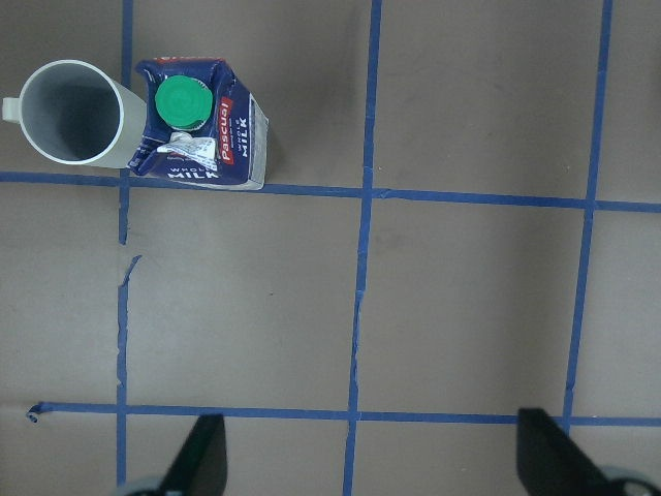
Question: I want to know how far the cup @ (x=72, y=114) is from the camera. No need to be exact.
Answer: Roughly 18 inches

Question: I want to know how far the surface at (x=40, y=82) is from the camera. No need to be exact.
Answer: Roughly 15 inches

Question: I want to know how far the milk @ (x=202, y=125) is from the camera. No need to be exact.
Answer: Roughly 12 inches

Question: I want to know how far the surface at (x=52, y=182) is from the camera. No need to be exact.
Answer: Roughly 19 inches

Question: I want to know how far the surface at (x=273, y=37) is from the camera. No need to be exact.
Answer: Roughly 19 inches

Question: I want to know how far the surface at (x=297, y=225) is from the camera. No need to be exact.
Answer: Roughly 20 inches

